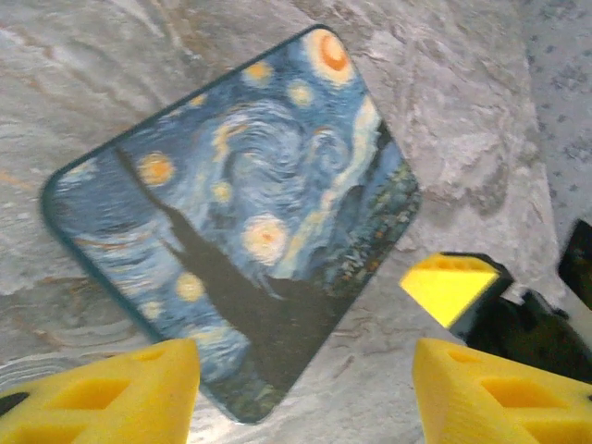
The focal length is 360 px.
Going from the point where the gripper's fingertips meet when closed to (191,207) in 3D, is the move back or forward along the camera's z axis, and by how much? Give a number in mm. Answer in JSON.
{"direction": "forward", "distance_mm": 50}

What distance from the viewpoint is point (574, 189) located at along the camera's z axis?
1.817ft

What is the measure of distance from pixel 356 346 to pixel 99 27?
0.913 ft

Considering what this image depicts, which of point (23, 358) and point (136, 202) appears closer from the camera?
point (136, 202)

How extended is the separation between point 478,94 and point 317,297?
1.300 ft

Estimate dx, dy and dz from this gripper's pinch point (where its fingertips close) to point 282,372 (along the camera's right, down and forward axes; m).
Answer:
(-0.007, 0.032, 0.067)

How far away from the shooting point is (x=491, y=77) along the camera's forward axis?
1.548 feet

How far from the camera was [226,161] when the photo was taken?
0.505 ft

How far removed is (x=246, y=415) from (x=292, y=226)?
8.3 cm

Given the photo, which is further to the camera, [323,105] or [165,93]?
[165,93]

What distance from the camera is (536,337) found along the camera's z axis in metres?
0.19

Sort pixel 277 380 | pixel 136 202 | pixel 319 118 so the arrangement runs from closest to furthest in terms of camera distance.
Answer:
pixel 136 202, pixel 277 380, pixel 319 118

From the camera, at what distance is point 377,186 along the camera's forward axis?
209 mm

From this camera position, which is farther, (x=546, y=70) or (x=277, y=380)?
(x=546, y=70)

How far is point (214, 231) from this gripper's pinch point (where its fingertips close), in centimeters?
7.2

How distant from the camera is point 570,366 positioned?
17.2 cm

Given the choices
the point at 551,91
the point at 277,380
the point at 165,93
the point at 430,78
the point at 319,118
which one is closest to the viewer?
the point at 277,380

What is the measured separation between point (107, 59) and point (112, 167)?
10.8 centimetres

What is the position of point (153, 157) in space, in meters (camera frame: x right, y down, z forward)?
(-0.053, -0.024, 0.135)

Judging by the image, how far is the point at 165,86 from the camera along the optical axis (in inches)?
8.54

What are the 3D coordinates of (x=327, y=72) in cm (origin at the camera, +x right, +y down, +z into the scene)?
(1.8, -8.1, 19.5)

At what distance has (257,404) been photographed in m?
0.15

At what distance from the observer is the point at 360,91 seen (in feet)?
0.68

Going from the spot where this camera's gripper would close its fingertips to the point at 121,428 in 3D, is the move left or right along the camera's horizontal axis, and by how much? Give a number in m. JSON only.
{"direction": "left", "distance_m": 0.029}

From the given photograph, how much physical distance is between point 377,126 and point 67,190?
0.535ft

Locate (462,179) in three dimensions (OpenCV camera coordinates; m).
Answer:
(0.188, -0.047, 0.405)

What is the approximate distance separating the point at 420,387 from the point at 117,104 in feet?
0.66
